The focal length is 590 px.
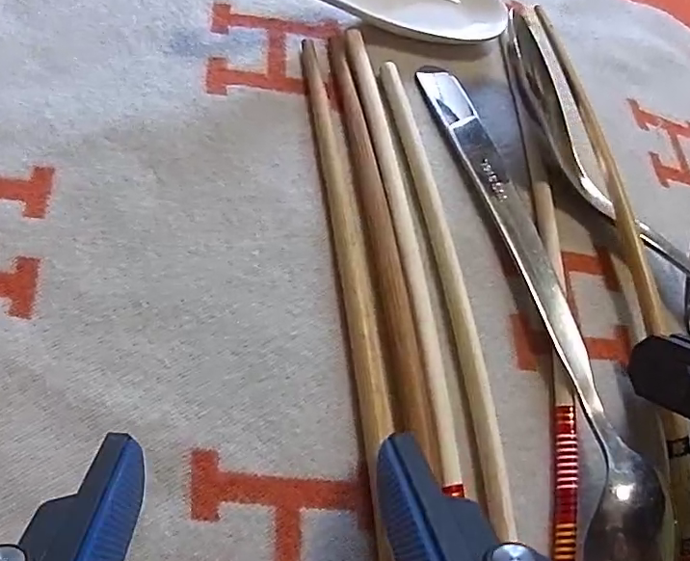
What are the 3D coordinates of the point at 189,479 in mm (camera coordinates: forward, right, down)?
(125, -34, 45)

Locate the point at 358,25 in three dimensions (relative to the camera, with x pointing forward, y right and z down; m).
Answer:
(0.200, 0.007, -0.091)

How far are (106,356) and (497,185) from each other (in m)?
0.12

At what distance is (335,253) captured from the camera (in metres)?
0.16

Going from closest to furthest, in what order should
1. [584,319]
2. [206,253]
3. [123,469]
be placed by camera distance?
[123,469] < [206,253] < [584,319]

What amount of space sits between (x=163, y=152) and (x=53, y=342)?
0.202ft

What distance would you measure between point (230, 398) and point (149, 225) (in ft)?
0.16

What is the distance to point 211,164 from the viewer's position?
0.16 meters

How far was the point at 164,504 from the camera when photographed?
12.1 centimetres

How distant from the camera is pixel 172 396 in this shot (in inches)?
5.18

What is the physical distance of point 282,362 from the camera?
0.467 ft

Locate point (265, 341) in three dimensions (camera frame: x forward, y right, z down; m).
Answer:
(0.143, -0.019, 0.015)

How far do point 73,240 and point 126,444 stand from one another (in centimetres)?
5.9

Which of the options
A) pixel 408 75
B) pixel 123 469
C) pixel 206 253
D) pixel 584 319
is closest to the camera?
pixel 123 469

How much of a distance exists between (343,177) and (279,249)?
0.094 feet

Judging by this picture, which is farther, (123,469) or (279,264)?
(279,264)

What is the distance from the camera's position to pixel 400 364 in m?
0.15

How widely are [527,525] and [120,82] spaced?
17.2 cm

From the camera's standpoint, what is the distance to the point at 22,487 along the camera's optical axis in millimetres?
113

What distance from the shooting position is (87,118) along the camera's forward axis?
156 millimetres

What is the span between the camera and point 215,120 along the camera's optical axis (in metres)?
0.17

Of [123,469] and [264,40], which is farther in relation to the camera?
[264,40]

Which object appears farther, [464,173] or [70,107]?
[464,173]
